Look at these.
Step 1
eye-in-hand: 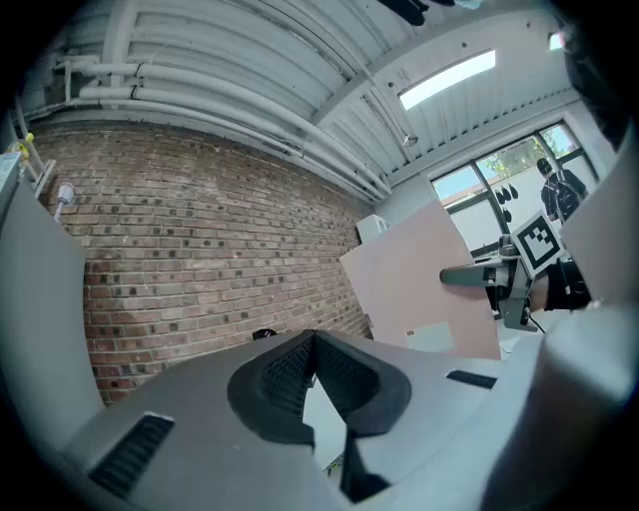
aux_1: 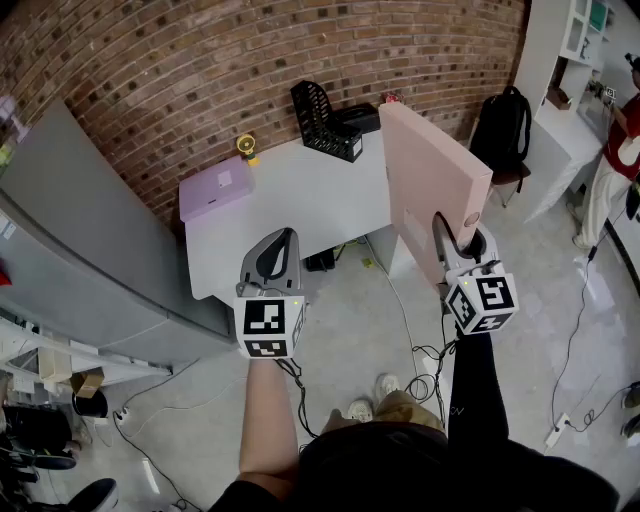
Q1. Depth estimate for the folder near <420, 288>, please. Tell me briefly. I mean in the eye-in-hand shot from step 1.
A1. Roughly 23.9 centimeters from the viewpoint.

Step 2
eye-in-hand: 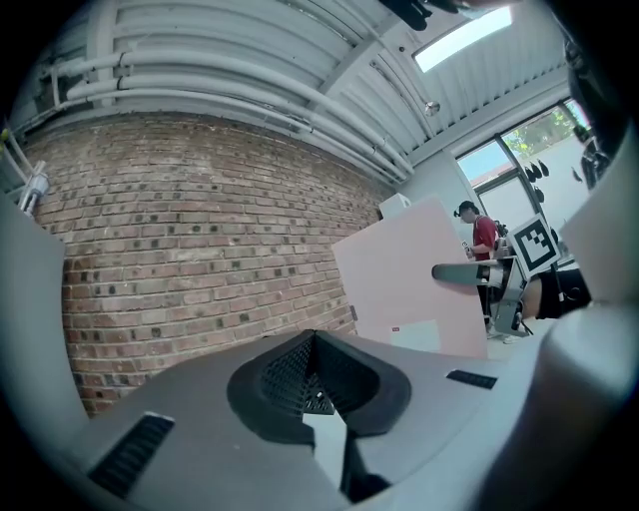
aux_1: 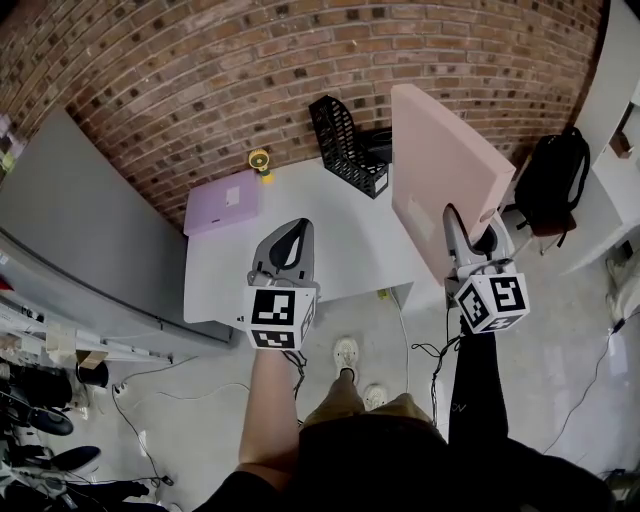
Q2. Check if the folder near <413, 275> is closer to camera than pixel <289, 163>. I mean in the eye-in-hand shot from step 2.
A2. Yep

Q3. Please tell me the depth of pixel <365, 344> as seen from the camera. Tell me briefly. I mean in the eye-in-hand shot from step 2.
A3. Its depth is about 8.4 centimeters.

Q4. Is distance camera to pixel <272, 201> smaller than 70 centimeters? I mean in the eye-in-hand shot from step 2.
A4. Nope

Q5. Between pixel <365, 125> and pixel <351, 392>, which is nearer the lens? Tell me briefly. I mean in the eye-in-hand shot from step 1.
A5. Pixel <351, 392> is in front.

